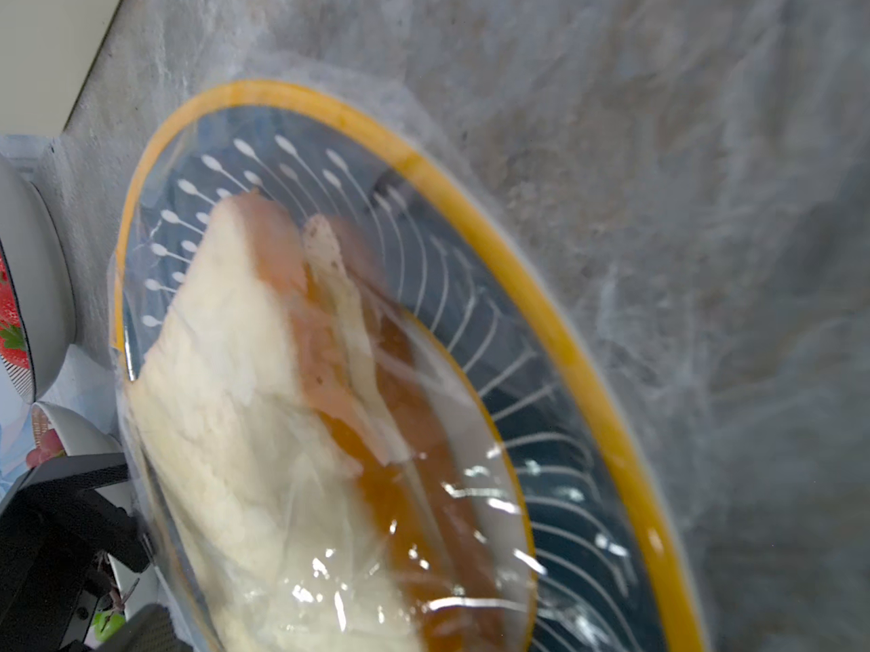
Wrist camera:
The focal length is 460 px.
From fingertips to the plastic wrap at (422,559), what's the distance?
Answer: About 0.017 m from the plastic wrap at (422,559).
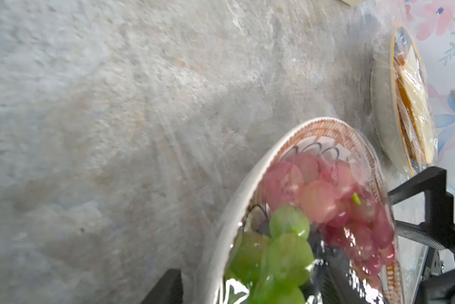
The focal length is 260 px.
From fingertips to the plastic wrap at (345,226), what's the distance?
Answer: About 0.069 m from the plastic wrap at (345,226).
